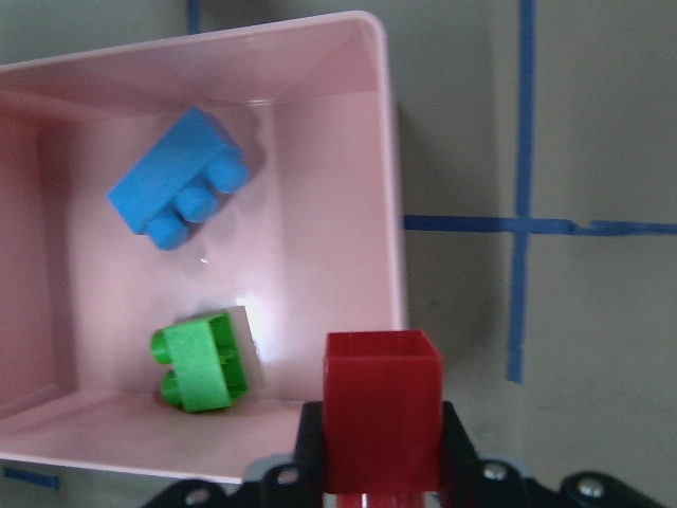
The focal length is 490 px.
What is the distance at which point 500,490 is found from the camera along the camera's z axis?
0.105 metres

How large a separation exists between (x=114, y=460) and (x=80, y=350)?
0.150m

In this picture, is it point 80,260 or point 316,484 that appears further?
point 80,260

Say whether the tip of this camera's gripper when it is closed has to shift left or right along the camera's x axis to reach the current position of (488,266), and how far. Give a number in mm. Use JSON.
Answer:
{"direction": "right", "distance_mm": 87}

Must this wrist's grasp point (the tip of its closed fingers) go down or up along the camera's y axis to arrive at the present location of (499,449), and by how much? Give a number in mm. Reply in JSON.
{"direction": "down", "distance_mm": 74}

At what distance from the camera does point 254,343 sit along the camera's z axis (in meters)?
0.369

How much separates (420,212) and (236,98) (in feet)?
0.502

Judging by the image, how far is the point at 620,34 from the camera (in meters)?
0.303

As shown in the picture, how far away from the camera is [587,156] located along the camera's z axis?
0.311 meters

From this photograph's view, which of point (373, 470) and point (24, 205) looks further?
point (24, 205)

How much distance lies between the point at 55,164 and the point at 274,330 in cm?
23.1

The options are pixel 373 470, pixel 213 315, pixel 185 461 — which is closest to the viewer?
pixel 373 470

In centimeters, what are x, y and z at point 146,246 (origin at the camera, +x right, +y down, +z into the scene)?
(-15.3, -0.6, 38.8)

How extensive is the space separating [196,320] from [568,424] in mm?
262

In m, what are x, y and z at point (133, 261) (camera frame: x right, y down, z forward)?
(-0.165, 0.006, 0.392)

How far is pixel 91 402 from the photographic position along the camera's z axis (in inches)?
15.20

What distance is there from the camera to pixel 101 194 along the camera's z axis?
0.396m

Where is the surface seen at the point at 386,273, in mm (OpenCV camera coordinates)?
(32, 14, 343)

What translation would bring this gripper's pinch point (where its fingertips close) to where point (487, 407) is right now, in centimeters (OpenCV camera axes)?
(8.7, 4.6, 17.3)

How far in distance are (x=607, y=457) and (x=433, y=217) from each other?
7.53 inches

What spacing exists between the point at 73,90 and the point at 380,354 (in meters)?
0.290

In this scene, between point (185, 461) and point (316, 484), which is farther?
point (185, 461)

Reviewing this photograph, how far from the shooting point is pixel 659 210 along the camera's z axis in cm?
30.2

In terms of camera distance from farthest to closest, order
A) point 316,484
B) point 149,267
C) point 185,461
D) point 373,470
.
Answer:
point 149,267
point 185,461
point 373,470
point 316,484

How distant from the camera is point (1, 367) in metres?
0.371

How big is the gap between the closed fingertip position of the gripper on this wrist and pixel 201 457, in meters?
0.171

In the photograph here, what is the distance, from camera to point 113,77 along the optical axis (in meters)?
0.306
